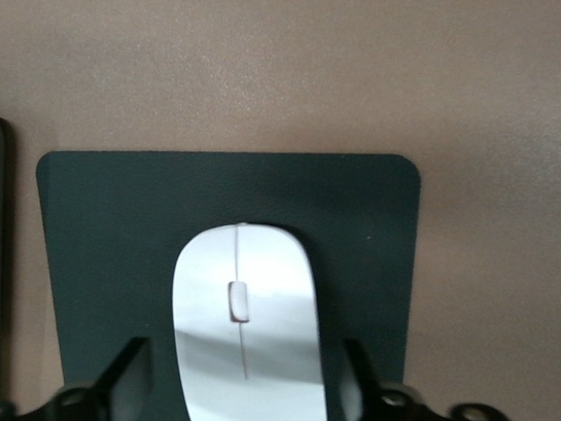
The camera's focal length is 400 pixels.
[INFO] the point at (528, 348) camera distance: 16cm.
[INFO] d(the point at (58, 209), the point at (164, 70)): 8cm.
[INFO] the point at (474, 145) distance from the point at (528, 348): 8cm.
[INFO] camera range to the point at (247, 119): 16cm.
[INFO] camera-to-point at (472, 207) distance: 15cm.
[INFO] depth to the point at (57, 162): 17cm.
